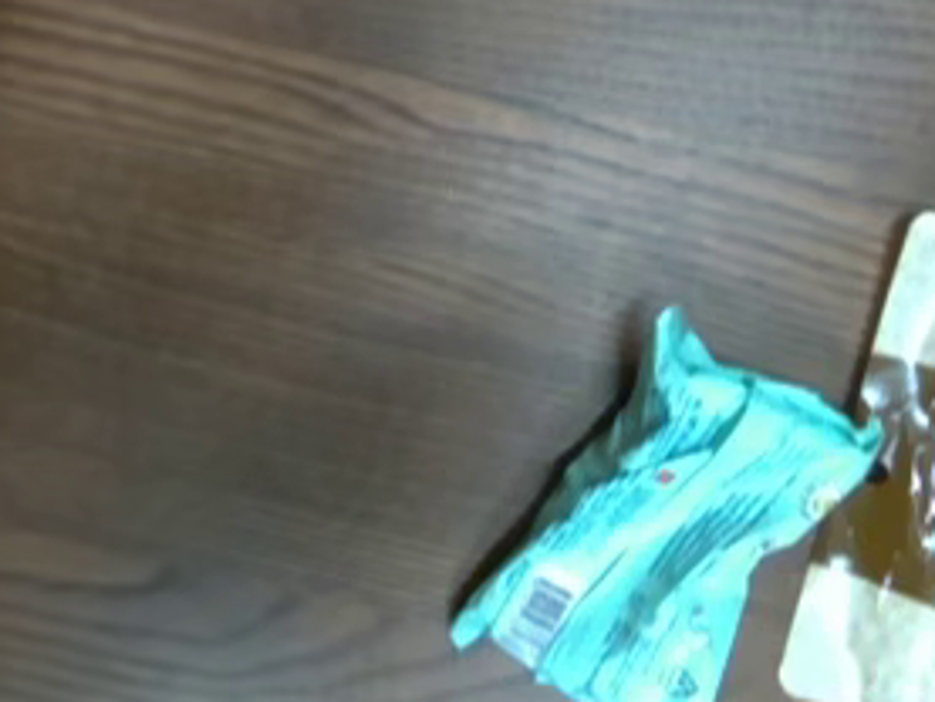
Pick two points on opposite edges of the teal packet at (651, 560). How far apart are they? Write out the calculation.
True size: about 11.1 cm
Edges: (569, 692), (766, 378)
Size in pixels = sqrt((766 - 569)^2 + (692 - 378)^2) = 371 px
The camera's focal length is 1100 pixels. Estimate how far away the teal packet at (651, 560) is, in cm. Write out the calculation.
Depth = focal length * true size / size in pixels = 1100 * 11.1 / 371 = 32.9 cm
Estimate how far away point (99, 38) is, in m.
0.323
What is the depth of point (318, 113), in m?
0.327
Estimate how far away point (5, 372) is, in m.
0.335
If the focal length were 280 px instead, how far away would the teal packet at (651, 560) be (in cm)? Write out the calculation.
Depth = focal length * true size / size in pixels = 280 * 11.1 / 371 = 8.4 cm
